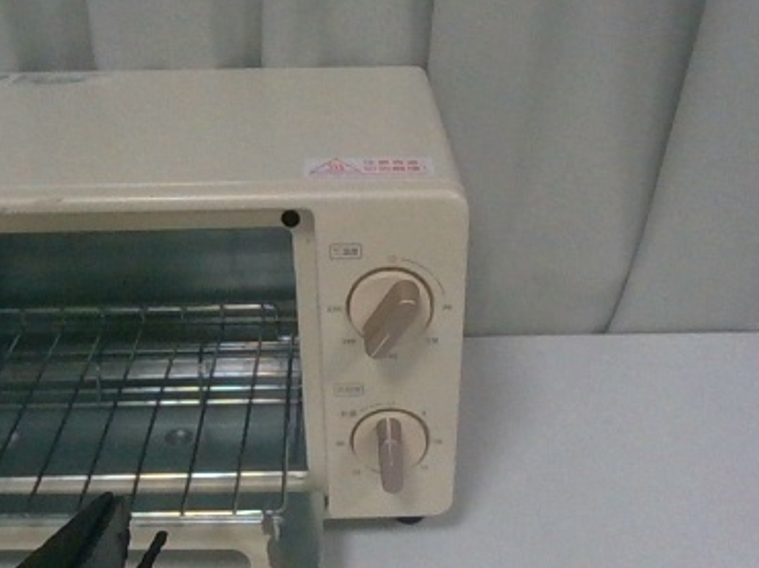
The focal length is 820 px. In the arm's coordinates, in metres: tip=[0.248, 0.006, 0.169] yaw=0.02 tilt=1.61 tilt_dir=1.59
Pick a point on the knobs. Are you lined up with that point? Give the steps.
Knobs: pixel (391, 313)
Going straight down, the gripper lands: below the image
Error right in the image ≈ 0.001 m
Error up in the image ≈ 0.220 m
Image right, in the arm's axes = (cos(yaw), sin(yaw)) = (cos(0.02), sin(0.02)) = (1.000, 0.020)
Image up, in the arm's axes = (-sin(yaw), cos(yaw)) = (-0.020, 1.000)
Move = error right * image right + error up * image up = 0.001 * (1.000, 0.020) + 0.220 * (-0.020, 1.000) = (-0.003, 0.220) m
New position = tip + move = (0.248, 0.006) + (-0.003, 0.220) = (0.245, 0.226) m
Length of the move = sqrt((-0.003)^2 + 0.220^2) = 0.220 m
Lined up (within 0.02 m)? 0.220 >= 0.02, so no
